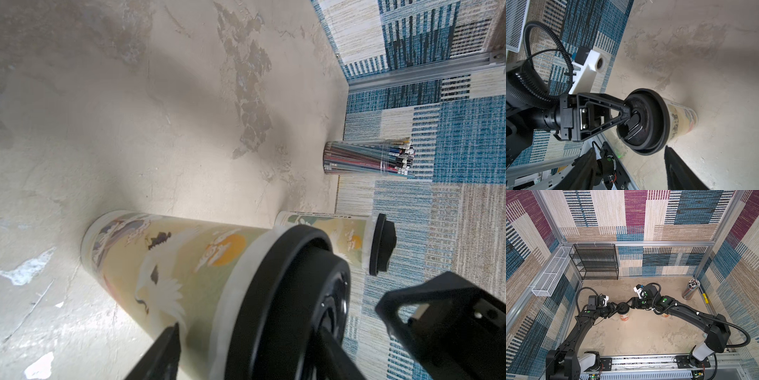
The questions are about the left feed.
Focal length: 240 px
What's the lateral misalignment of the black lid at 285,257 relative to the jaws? 1.3 cm to the right
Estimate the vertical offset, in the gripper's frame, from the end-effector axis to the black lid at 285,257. 3.7 cm up
